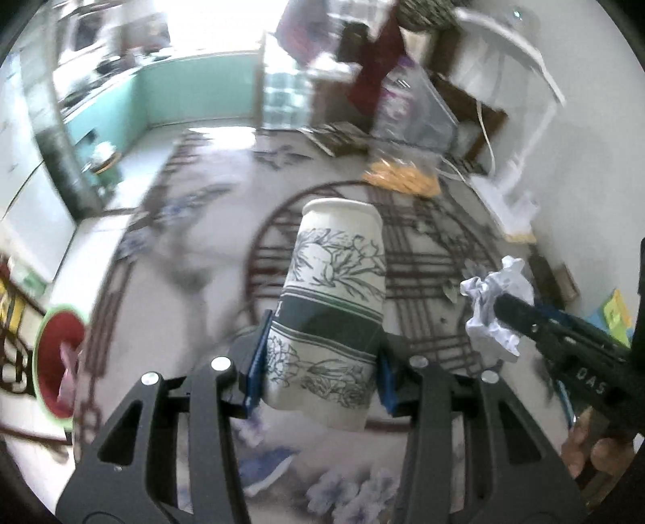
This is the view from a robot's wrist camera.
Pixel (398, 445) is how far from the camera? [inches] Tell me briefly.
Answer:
Around 8.0in.
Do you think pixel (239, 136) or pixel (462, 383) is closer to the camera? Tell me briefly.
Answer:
Pixel (462, 383) is the nearer one.
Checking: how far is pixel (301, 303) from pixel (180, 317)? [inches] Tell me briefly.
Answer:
Best guess: 9.8in.
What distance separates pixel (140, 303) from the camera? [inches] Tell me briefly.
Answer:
10.1in.
